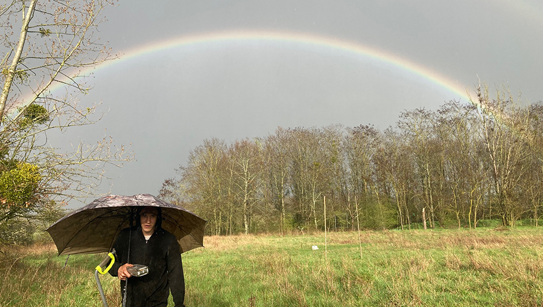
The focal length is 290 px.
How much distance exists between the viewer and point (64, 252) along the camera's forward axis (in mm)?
3514

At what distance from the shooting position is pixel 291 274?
8.01 metres

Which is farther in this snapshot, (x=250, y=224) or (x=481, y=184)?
(x=250, y=224)

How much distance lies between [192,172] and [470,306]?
1397 inches

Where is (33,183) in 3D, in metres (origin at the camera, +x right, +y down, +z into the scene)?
(-6.49, 0.81, 7.84)

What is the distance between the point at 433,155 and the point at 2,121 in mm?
38625

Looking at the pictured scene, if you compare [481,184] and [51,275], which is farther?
[481,184]

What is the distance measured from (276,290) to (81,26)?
937cm

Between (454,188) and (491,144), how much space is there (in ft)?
20.4

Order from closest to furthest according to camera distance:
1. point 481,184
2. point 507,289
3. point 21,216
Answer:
1. point 507,289
2. point 21,216
3. point 481,184

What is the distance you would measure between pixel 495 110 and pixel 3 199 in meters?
39.3

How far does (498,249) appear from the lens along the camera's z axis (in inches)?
434

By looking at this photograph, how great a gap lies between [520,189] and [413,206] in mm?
11431

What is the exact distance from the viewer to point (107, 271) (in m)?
3.01

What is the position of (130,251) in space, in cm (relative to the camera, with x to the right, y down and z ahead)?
(-158, 109, 323)

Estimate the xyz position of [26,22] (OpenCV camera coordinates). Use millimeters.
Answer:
(-7647, -4083, 8992)

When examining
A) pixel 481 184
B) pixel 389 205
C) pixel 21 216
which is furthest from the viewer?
pixel 389 205

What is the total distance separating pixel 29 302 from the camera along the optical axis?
590 cm

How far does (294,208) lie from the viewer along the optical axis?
38.5 m

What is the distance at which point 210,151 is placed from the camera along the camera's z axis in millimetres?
38219

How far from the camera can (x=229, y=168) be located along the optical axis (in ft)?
122

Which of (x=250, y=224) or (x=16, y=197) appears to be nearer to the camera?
(x=16, y=197)

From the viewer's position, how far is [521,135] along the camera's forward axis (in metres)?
29.4
